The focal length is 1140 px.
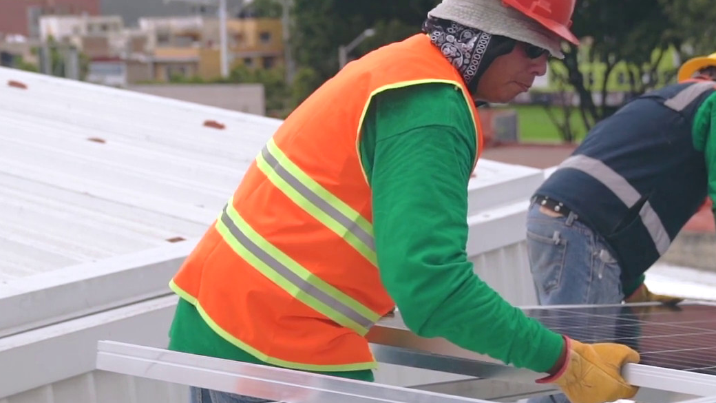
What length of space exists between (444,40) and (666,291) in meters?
9.43

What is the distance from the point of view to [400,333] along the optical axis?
11.6 feet

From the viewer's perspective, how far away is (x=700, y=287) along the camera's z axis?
13127 mm

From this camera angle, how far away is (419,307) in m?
2.64

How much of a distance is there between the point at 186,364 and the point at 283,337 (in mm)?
257

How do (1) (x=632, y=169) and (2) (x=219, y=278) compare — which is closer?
(2) (x=219, y=278)

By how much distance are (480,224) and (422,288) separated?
429 cm

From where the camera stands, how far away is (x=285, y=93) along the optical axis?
60.6 metres

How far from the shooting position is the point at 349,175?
112 inches

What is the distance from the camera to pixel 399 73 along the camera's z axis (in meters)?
2.78

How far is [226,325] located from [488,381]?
1.18 m

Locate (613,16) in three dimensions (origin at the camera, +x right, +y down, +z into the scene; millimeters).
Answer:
(7943, -5745, 35300)

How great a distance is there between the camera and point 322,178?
9.36 ft

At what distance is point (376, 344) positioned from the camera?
11.4 feet

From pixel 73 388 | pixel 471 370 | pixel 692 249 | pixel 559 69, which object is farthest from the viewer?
pixel 559 69

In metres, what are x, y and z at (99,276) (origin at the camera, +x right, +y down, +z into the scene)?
(-1.10, 0.32, 4.90)

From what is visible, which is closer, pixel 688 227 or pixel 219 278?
pixel 219 278

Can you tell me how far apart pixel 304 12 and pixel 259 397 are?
40.9 metres

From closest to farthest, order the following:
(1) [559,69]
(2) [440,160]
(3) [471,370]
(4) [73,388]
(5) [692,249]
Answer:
1. (2) [440,160]
2. (3) [471,370]
3. (4) [73,388]
4. (5) [692,249]
5. (1) [559,69]

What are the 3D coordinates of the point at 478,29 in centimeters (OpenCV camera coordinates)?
(32, -46, 303)

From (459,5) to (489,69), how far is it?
0.62 feet

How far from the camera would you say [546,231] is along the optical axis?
5055mm
